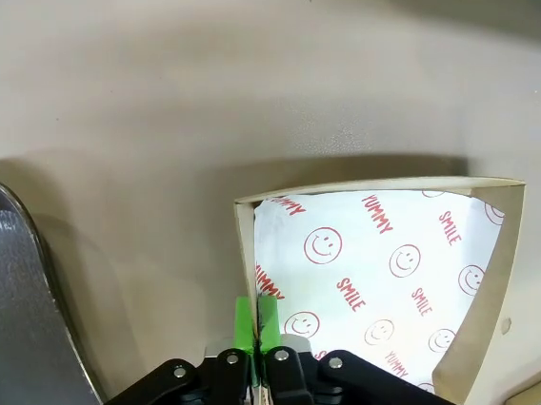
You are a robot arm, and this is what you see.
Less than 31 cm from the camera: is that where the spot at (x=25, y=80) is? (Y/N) Y
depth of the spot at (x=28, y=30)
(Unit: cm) 12.0 cm
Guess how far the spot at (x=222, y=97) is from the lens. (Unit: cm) 14.1 cm
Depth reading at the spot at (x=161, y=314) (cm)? 16.2 cm
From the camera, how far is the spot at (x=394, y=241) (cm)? 15.9 cm
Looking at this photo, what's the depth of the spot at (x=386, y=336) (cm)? 17.4 cm
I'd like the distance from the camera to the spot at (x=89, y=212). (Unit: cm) 14.5 cm
